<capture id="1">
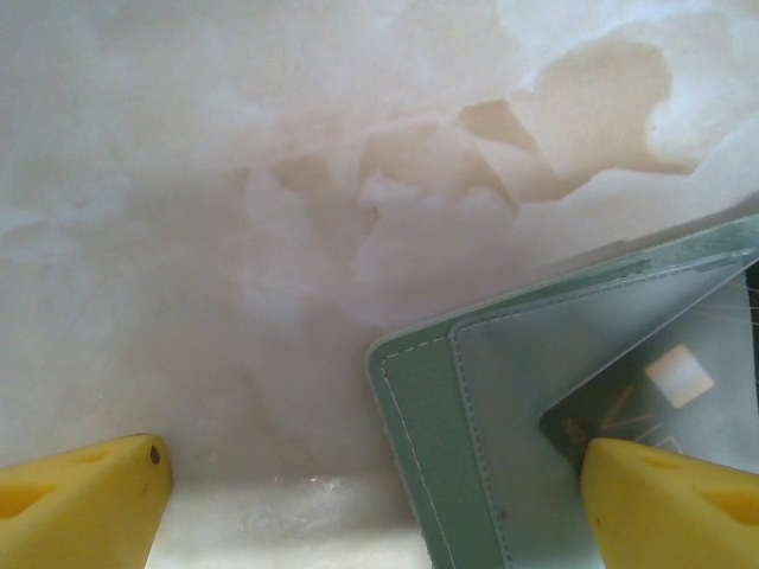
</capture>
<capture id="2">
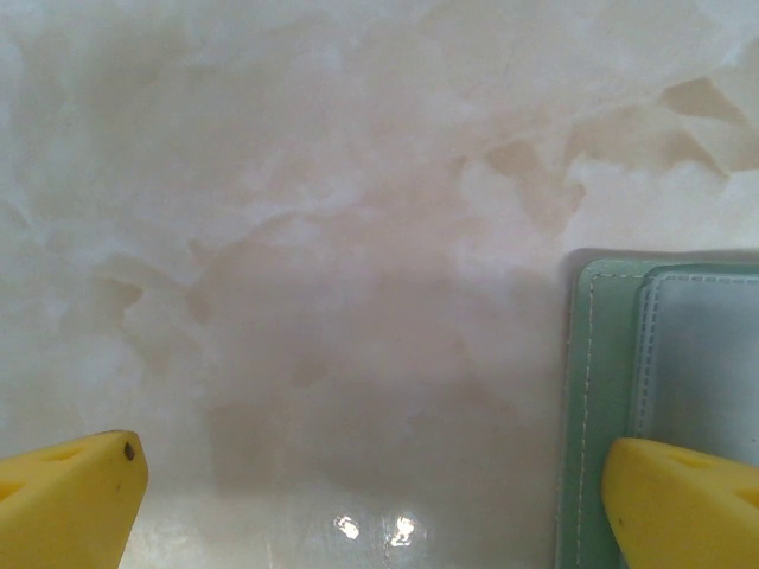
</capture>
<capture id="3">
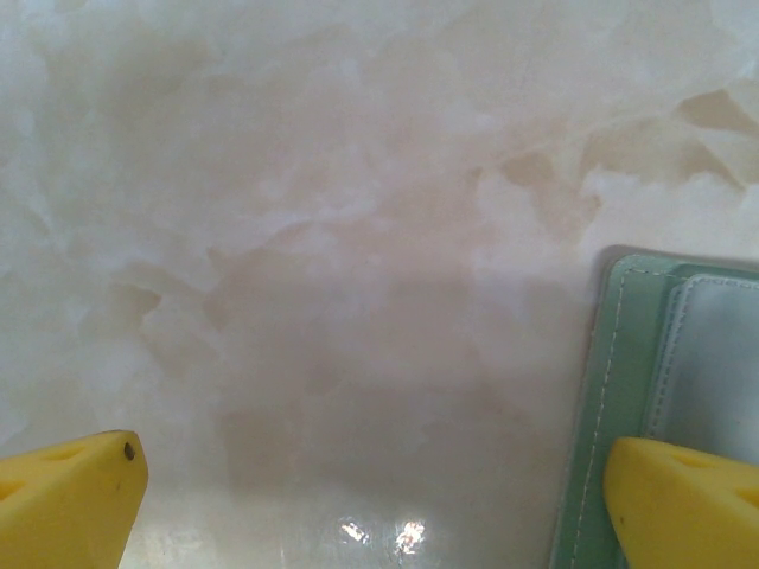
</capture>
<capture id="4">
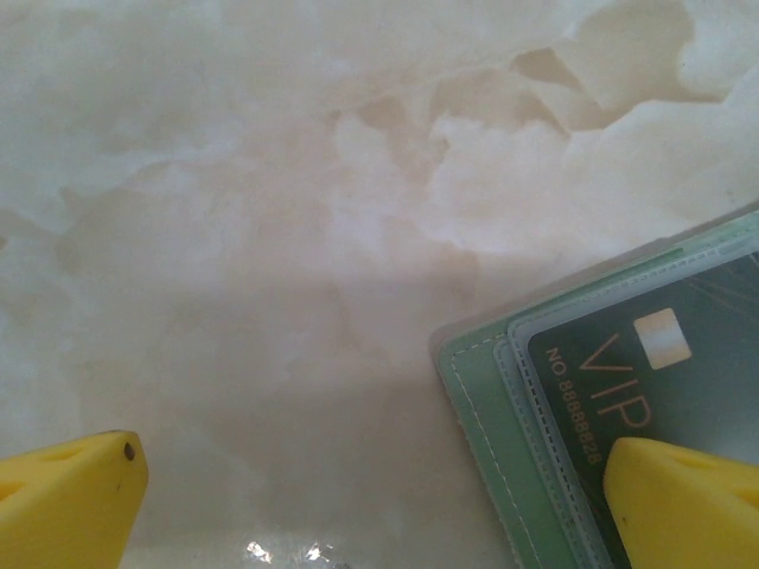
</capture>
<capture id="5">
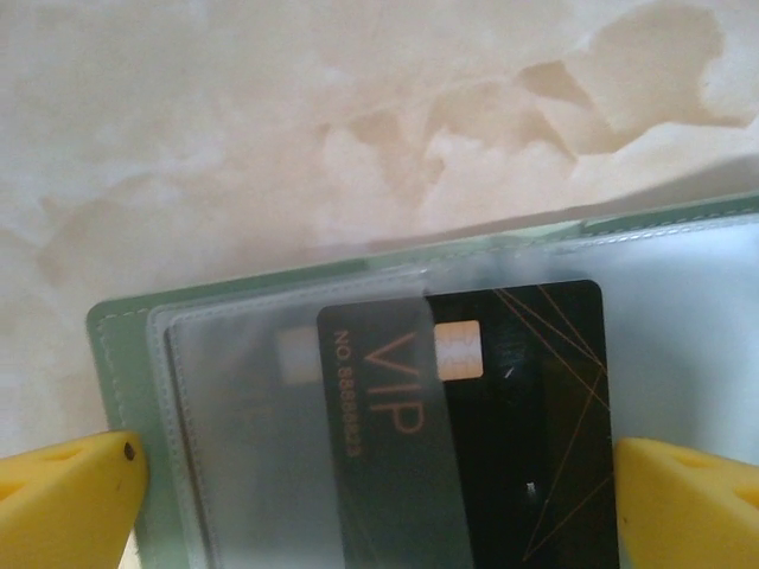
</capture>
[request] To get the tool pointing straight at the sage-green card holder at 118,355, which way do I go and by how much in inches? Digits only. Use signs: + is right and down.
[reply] [-2.1, -0.7]
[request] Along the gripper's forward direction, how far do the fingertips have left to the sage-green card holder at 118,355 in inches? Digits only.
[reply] 0.4
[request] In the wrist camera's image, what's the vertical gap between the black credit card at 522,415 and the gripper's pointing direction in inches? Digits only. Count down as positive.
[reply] -0.5
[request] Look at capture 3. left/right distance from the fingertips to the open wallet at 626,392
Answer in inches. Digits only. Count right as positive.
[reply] +2.0
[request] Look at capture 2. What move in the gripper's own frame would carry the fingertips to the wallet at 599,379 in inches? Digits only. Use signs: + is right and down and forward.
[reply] [+1.8, -0.5, +0.3]
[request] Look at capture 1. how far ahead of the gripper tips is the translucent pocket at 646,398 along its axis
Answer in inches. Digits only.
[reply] 0.2
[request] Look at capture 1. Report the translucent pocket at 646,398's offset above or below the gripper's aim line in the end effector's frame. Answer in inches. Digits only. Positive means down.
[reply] -0.5
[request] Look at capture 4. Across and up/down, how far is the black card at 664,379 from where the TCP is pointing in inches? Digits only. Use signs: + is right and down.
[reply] [+2.4, -0.5]
